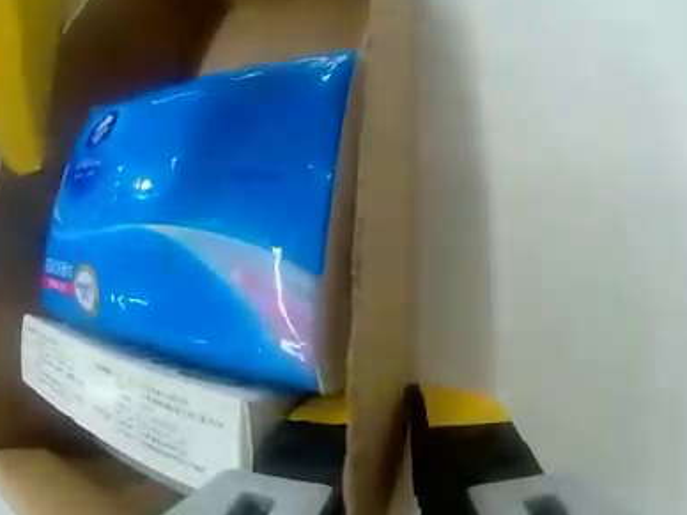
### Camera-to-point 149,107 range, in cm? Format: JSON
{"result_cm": 11.9}

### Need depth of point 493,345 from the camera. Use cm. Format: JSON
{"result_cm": 12.6}

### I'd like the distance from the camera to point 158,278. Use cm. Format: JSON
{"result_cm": 9.9}

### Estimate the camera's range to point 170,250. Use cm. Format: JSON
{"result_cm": 9.9}

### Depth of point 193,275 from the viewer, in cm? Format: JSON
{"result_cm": 9.6}

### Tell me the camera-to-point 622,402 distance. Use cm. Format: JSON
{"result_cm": 10.4}

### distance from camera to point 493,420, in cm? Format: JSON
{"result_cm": 8.2}

